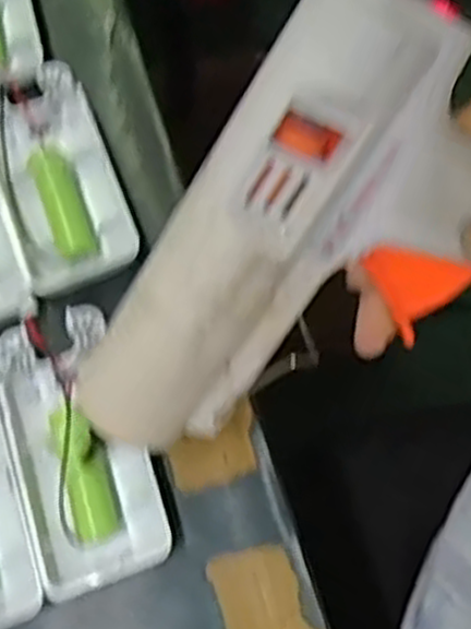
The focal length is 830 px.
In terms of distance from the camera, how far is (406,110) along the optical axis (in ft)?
0.758

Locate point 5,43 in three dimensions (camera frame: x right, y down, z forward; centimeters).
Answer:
(-10.0, -11.9, 36.9)

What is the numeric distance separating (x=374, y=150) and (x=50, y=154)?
0.557 ft

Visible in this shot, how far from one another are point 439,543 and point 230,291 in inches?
8.05

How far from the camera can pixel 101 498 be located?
0.325 meters

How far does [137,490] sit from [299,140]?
0.515ft

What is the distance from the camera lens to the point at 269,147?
0.766 ft

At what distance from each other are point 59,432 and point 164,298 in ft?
0.299

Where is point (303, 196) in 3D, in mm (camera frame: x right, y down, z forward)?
(20, -35, 243)

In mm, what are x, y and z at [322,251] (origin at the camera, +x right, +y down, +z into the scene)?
(27, -20, 259)

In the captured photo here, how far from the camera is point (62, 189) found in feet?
1.158

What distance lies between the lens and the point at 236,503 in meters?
0.327

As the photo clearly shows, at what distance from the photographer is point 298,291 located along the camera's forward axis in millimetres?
268

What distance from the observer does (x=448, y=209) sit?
0.837 feet

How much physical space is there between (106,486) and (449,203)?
0.542ft

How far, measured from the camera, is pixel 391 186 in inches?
9.75

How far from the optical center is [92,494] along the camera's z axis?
0.323 meters
